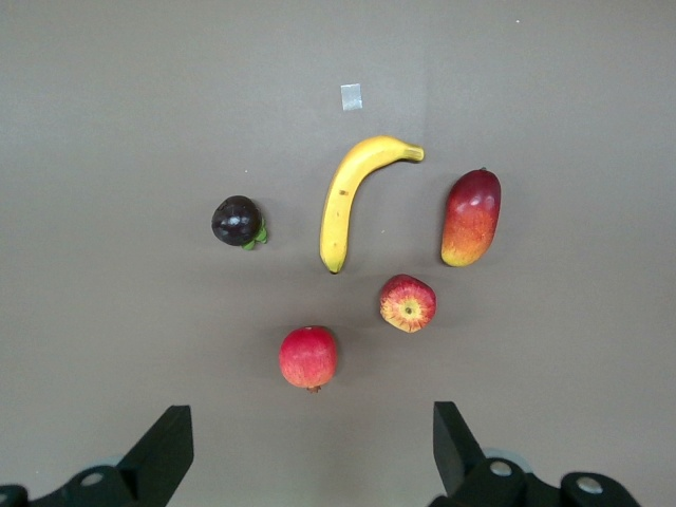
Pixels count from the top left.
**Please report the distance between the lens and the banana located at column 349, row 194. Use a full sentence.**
In camera coordinates, the banana located at column 349, row 194 has a depth of 0.498 meters.

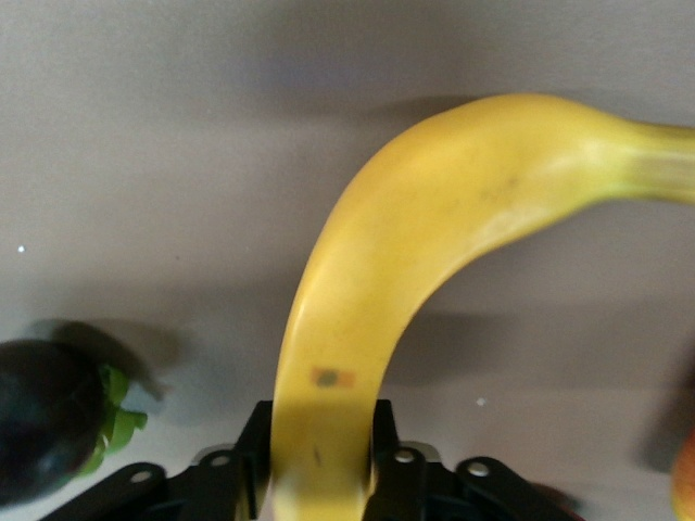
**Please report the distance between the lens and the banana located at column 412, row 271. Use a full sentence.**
In camera coordinates, the banana located at column 412, row 271 has a depth of 0.111 meters.

